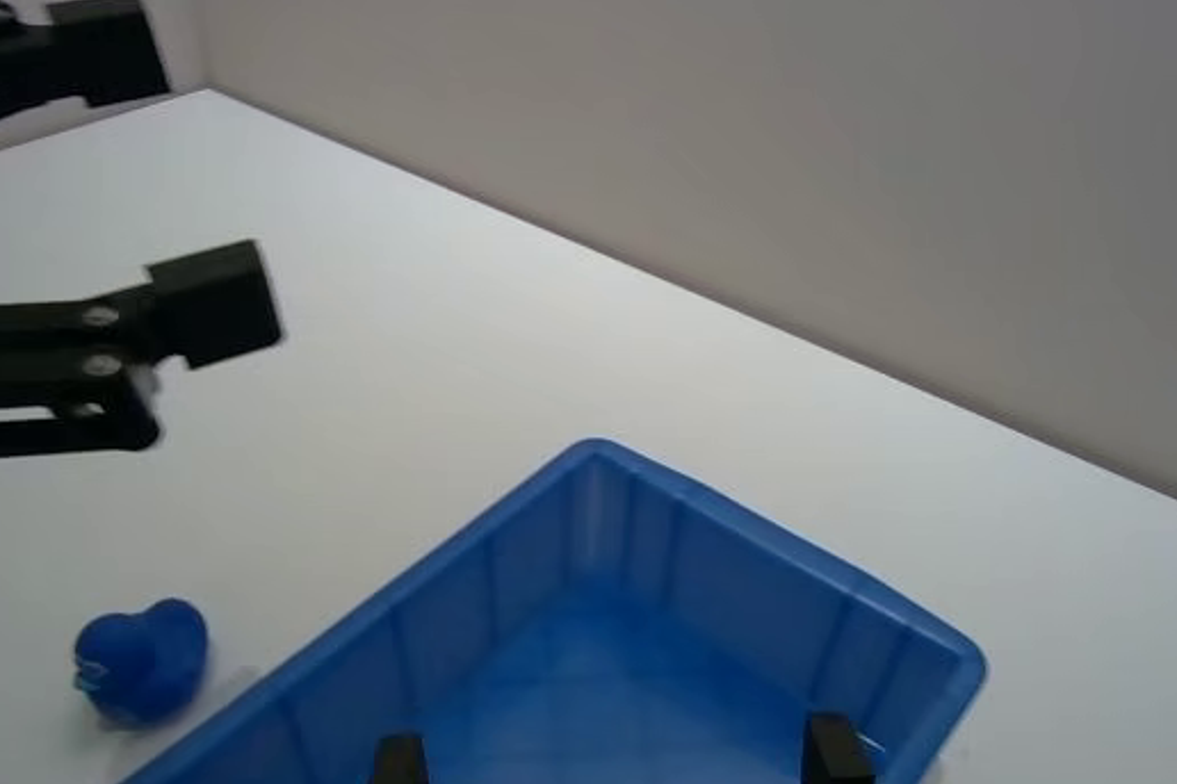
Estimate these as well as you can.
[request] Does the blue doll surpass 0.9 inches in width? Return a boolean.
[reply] True
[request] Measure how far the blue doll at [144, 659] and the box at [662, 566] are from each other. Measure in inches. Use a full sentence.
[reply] The blue doll and the box sit about 8.1 inches from each other.
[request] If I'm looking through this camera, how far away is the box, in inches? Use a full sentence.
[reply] The box has a depth from the camera of 15.0 inches.
